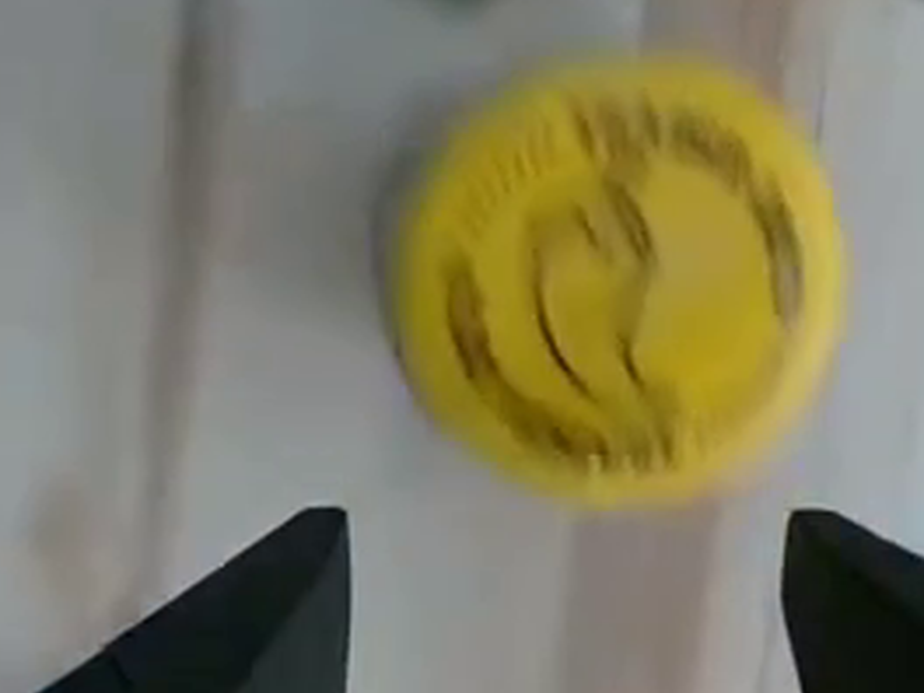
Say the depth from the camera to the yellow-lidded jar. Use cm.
11.7 cm.
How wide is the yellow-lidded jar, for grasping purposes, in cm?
4.8 cm.
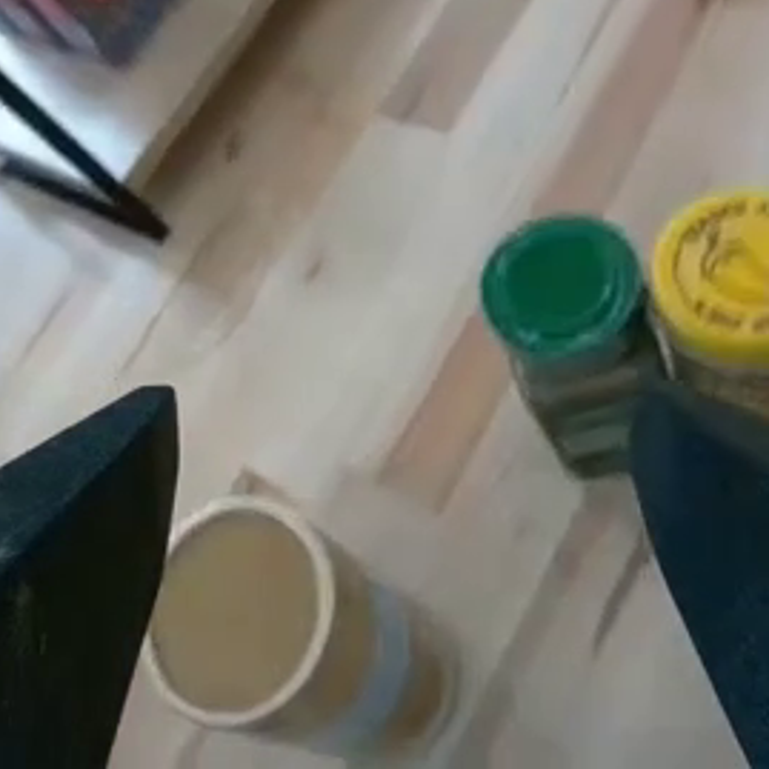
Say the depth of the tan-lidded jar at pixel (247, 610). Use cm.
24.8 cm.
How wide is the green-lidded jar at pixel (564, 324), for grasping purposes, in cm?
3.9 cm.
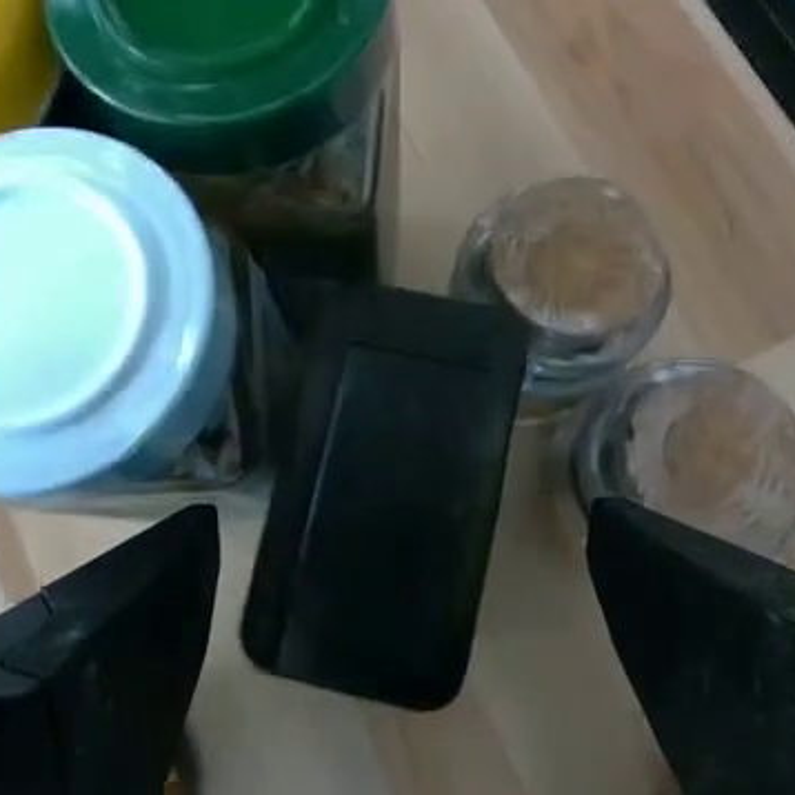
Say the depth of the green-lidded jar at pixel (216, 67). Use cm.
8.6 cm.
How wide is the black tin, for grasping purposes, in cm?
2.9 cm.
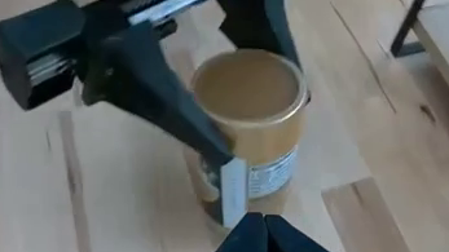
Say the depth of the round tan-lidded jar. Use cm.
19.9 cm.
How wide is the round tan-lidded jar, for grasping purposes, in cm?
4.7 cm.
